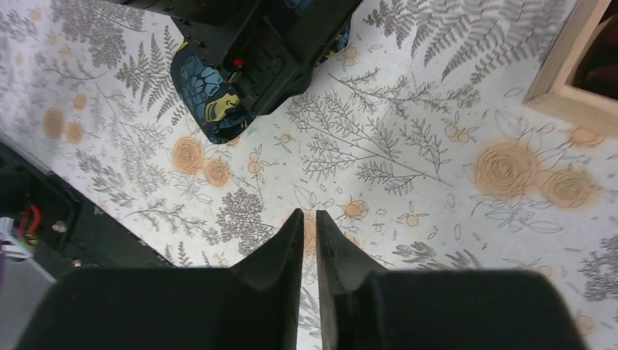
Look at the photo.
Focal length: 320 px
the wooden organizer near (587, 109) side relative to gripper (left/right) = right
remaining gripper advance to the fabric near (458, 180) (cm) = 7
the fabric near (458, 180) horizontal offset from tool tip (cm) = 11 to the right
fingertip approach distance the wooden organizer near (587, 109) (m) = 0.07
